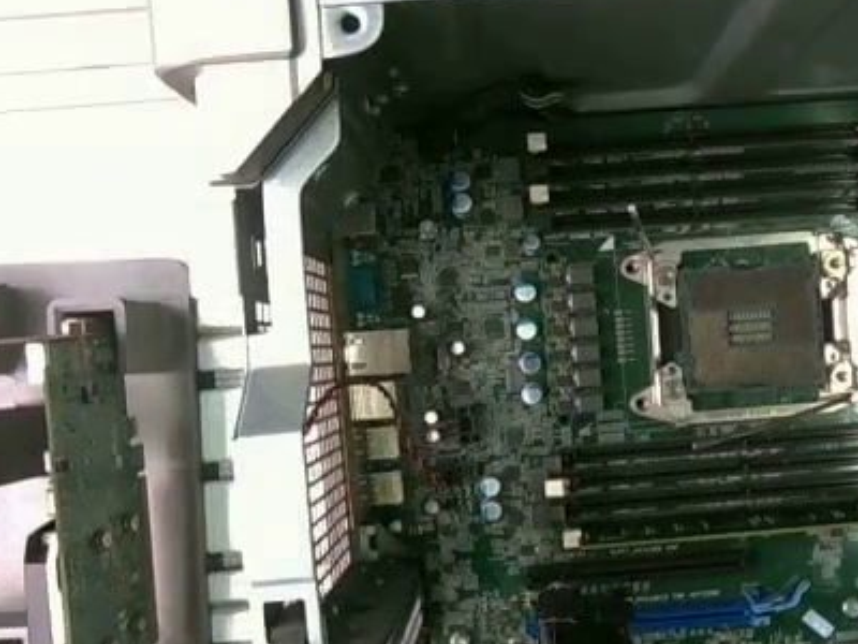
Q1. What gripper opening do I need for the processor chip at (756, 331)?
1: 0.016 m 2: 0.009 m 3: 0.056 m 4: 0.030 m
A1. 3: 0.056 m

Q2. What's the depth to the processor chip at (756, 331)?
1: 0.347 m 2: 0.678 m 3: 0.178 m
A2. 1: 0.347 m

